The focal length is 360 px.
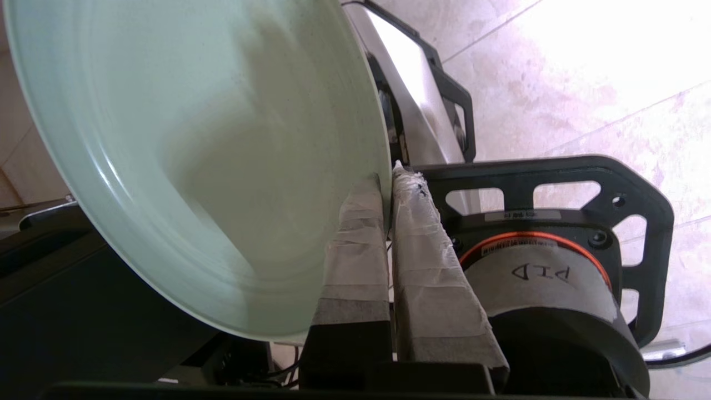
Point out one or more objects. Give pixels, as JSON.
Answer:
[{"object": "plate", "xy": [184, 155]}]

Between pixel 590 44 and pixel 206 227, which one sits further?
pixel 590 44

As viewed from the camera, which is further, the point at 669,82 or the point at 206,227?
the point at 669,82

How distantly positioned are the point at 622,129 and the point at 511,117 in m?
0.272

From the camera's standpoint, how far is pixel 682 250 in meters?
1.009

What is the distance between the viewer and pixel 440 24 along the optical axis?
2.999 feet

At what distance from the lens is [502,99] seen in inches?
37.61

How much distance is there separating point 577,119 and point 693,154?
0.941 feet

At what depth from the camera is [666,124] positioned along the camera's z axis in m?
0.870

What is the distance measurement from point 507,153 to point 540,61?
9.91 inches

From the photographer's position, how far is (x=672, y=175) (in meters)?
0.919

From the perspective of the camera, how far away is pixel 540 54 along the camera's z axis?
2.893 feet

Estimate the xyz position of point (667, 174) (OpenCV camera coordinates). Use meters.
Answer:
(0.811, -0.073, 0.924)

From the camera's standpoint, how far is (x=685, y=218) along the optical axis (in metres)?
0.964

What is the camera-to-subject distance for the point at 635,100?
86.7 centimetres

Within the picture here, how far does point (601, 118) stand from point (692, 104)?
0.182 m

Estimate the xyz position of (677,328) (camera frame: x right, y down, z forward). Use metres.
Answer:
(1.023, 0.407, 1.129)
